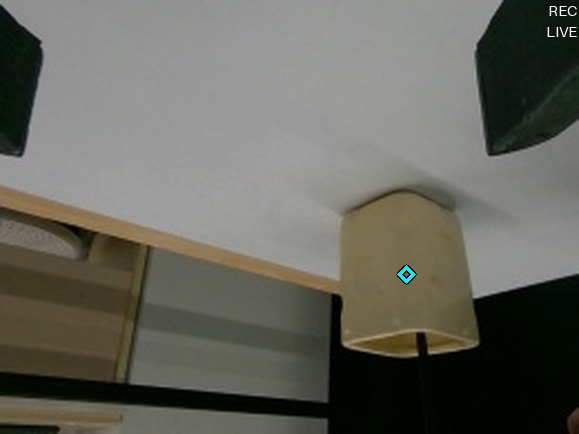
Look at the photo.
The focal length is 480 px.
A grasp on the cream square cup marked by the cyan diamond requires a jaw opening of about 10 centimeters.
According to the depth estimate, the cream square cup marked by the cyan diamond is 34 centimeters from the camera.
